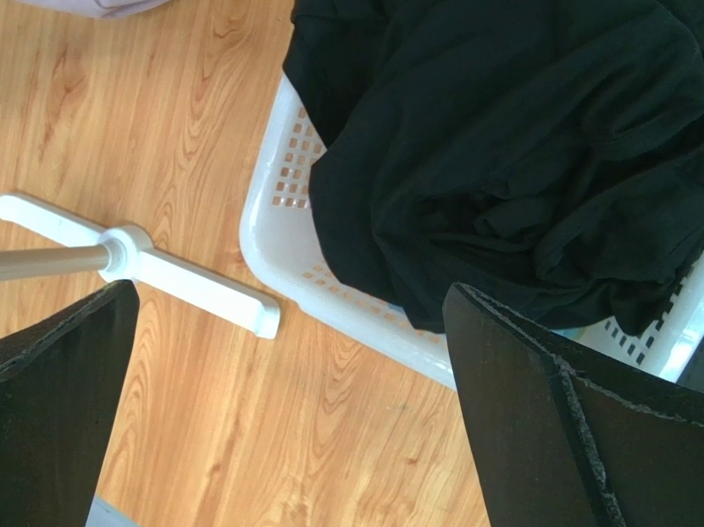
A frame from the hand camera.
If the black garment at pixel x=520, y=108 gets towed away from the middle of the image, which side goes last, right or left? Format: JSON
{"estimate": "left"}

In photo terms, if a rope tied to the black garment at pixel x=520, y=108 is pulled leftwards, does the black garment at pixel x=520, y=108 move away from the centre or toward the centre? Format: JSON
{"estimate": "toward the centre"}

